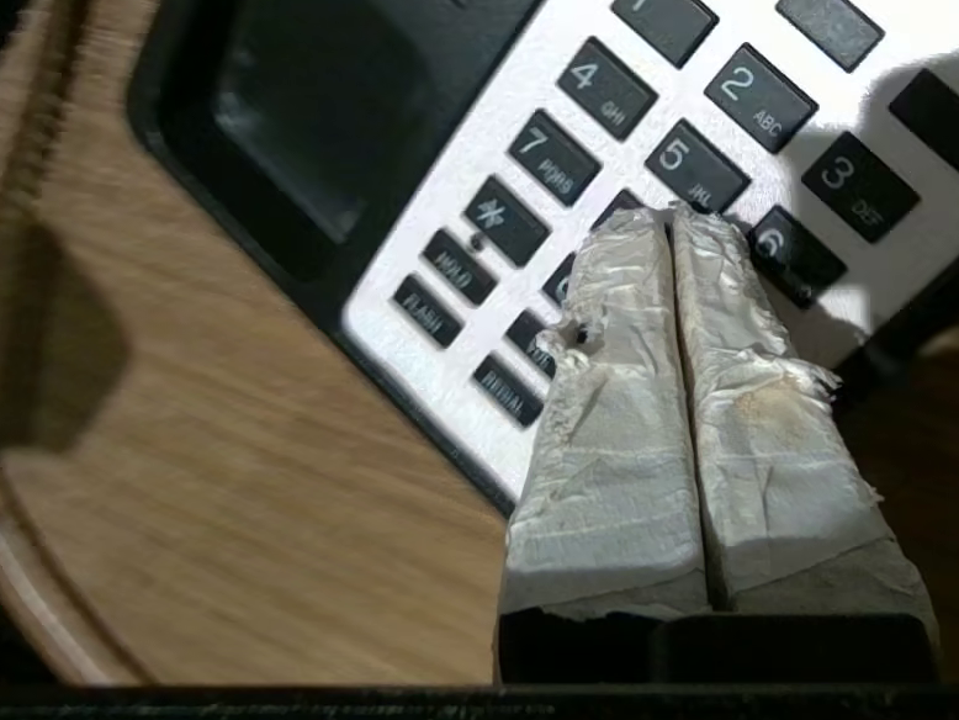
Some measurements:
Give me the depth of the keypad @ x=756, y=96. Report lengths in inches.
4.6 inches
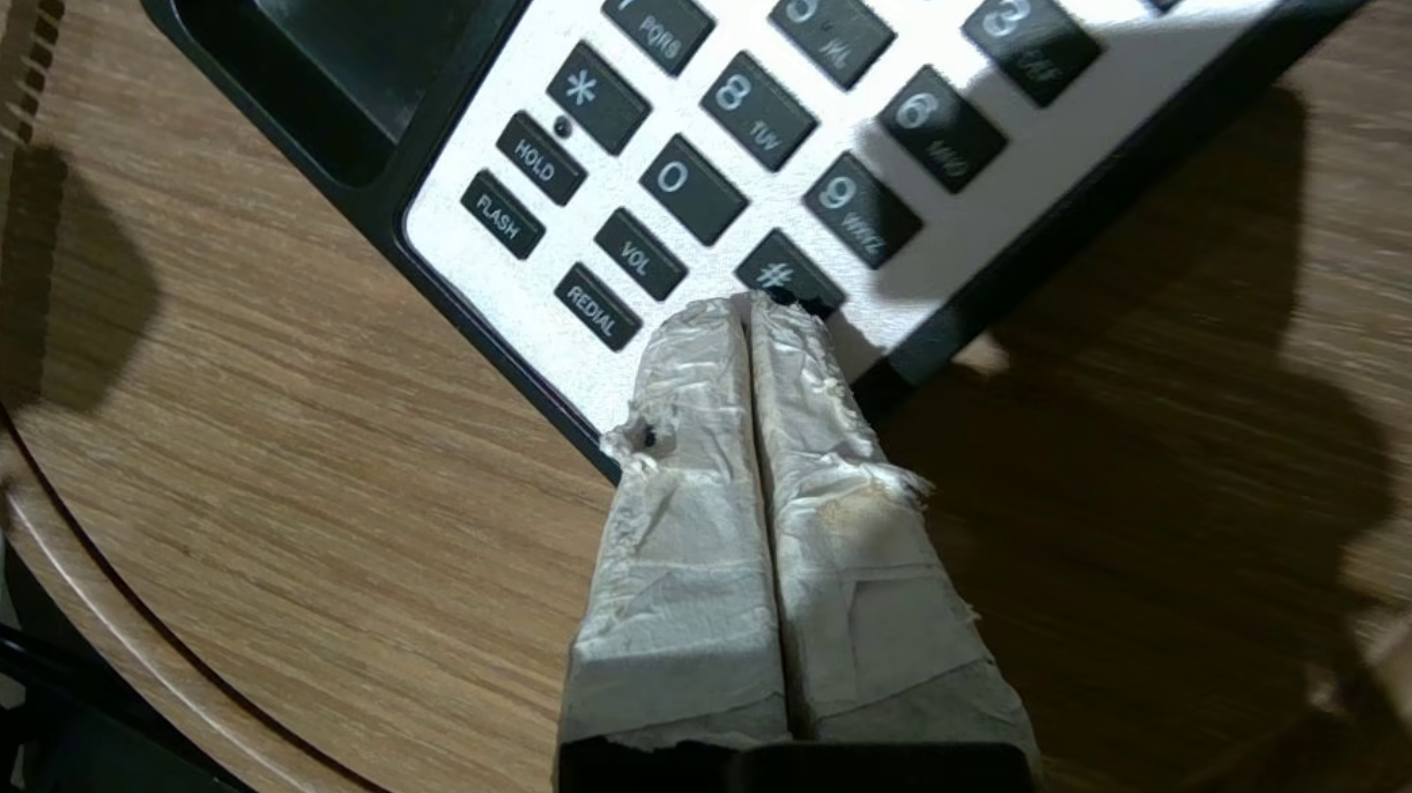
Give me the depth of the keypad @ x=745, y=101. Report lengths in inches.
4.7 inches
